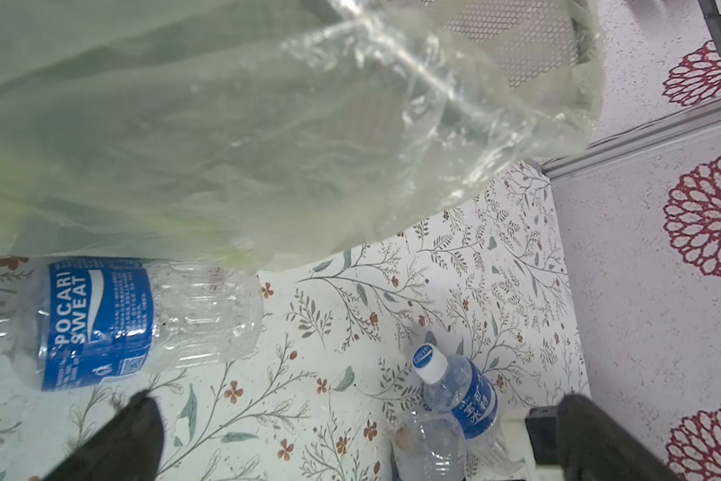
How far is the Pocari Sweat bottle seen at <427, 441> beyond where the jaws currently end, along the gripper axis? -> ~6.5 inches.
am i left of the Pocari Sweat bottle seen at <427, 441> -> Yes.
